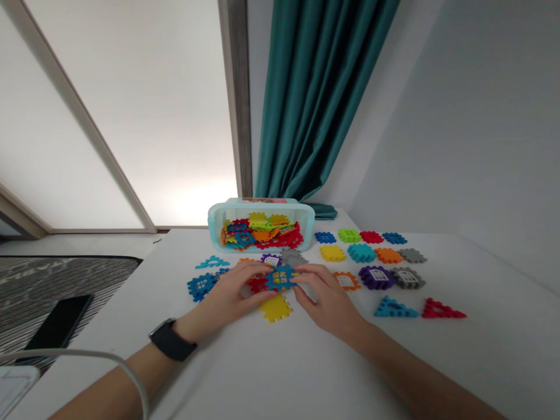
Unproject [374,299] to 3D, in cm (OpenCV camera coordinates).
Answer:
(18.6, 23.5, 37.4)

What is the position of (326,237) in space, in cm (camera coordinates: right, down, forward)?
(13.5, 10.8, 54.2)

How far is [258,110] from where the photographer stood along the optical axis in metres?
0.831

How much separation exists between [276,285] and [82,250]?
1.581 m

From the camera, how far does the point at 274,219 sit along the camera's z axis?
523mm

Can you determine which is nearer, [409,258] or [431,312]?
[431,312]

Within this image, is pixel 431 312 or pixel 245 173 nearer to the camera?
pixel 431 312

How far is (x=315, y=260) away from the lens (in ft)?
1.519

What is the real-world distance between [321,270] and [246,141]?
34.64 inches

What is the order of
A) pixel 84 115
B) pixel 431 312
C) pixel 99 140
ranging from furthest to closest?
pixel 99 140
pixel 84 115
pixel 431 312

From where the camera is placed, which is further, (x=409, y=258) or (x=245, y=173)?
(x=245, y=173)

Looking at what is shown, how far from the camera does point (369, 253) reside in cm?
46.4

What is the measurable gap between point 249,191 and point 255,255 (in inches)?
28.93

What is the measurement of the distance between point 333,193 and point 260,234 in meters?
0.840

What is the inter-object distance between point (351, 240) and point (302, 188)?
515 millimetres

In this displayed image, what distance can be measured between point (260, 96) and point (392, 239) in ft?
2.988

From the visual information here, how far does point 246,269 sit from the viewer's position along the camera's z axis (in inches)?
11.36

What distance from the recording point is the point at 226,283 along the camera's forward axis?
0.278 metres

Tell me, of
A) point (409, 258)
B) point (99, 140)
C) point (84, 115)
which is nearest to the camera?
point (409, 258)

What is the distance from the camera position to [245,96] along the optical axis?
0.767m

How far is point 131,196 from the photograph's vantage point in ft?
3.986

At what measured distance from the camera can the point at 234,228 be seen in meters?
0.494

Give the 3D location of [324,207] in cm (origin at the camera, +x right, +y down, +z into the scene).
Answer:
(29.3, -1.9, 122.6)
